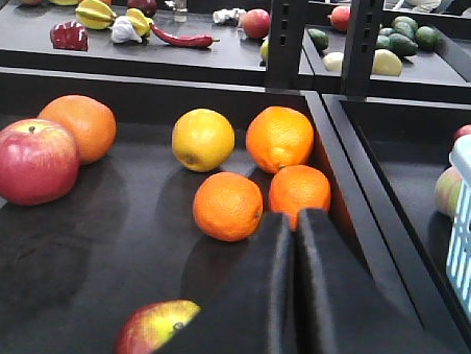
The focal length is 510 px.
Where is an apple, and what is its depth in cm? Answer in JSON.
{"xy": [32, 161], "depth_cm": 54.7}
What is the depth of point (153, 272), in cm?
50.8
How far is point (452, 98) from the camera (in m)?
0.97
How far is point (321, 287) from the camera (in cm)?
8.5
